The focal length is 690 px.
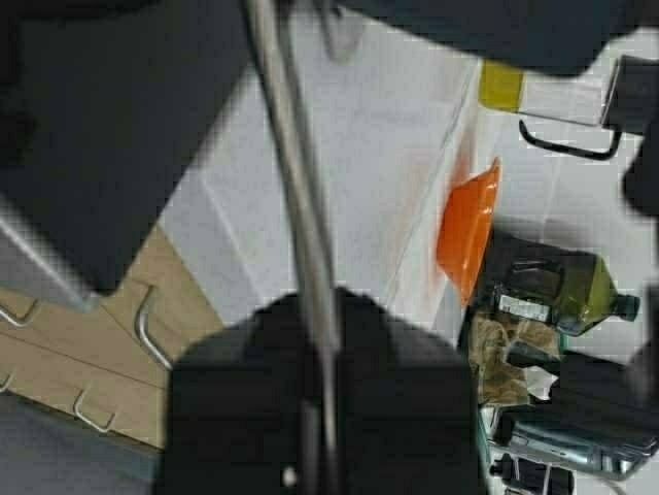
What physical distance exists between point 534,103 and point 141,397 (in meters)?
0.57

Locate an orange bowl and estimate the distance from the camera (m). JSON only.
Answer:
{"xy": [469, 232], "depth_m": 0.683}

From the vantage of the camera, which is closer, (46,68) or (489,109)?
(46,68)

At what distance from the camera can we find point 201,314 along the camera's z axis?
47.9 cm

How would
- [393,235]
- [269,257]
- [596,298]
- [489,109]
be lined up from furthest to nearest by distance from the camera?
[596,298] > [489,109] > [393,235] > [269,257]

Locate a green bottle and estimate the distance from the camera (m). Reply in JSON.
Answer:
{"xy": [577, 294], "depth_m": 1.087}

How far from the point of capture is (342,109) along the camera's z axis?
36.1 centimetres

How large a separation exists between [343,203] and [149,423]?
2.084ft

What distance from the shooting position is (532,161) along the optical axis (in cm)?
103.8

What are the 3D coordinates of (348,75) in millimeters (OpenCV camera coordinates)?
(9, -100, 357)

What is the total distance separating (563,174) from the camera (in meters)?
1.04

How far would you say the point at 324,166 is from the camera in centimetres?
35.8

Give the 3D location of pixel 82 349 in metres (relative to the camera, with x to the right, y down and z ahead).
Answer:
(-0.261, 0.087, 0.712)

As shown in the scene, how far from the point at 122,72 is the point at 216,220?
90 mm

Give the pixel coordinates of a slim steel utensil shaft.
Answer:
(293, 186)

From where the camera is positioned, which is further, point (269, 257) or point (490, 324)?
point (490, 324)

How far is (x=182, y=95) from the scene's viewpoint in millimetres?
221

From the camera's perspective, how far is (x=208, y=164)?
0.25 metres

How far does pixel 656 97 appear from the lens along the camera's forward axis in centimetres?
66.7

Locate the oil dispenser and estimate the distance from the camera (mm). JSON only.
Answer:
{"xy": [501, 85], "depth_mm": 740}

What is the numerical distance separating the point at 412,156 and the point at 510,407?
1072 mm
